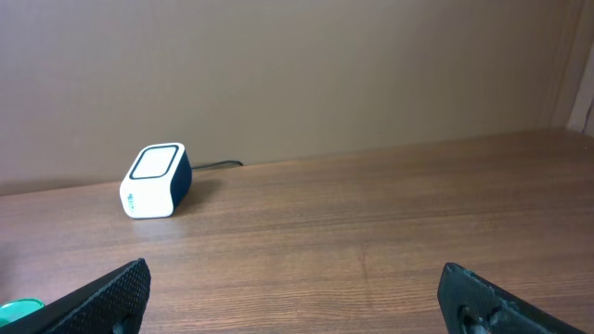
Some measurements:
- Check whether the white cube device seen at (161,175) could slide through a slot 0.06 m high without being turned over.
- no
